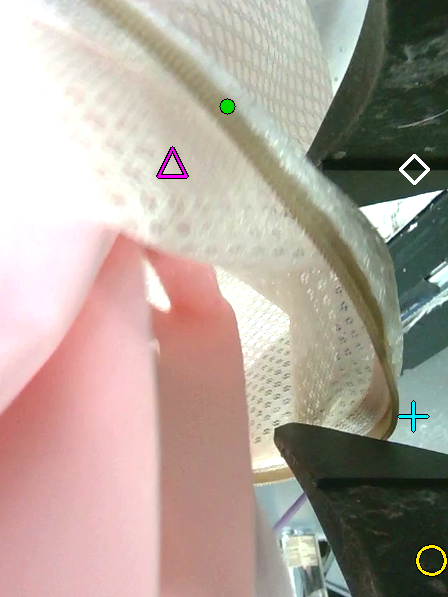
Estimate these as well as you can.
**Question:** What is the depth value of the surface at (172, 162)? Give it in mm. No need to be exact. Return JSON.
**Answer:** {"answer_mm": 92}

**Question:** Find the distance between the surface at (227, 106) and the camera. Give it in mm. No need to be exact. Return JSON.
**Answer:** {"answer_mm": 89}

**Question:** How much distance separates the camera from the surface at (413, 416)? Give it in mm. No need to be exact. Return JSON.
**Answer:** {"answer_mm": 450}

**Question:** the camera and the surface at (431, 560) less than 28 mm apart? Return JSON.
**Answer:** {"answer": false}

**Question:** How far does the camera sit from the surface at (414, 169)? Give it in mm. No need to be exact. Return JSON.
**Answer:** {"answer_mm": 99}

